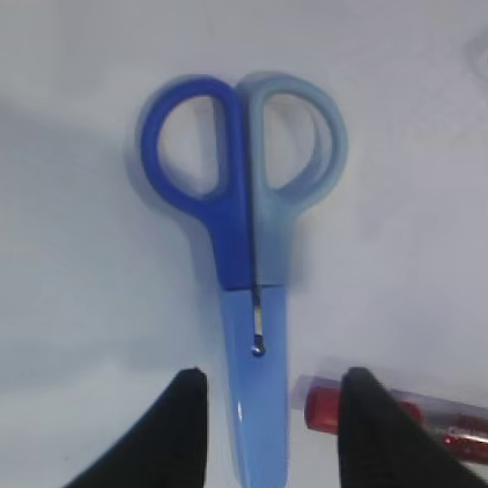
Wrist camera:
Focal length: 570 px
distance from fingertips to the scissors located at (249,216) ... 0.053 m
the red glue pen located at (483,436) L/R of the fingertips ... right
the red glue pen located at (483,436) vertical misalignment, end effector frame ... down: 0.040 m
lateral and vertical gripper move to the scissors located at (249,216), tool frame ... left: 0.007 m, then up: 0.029 m
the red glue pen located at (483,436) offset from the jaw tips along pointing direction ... 0.043 m
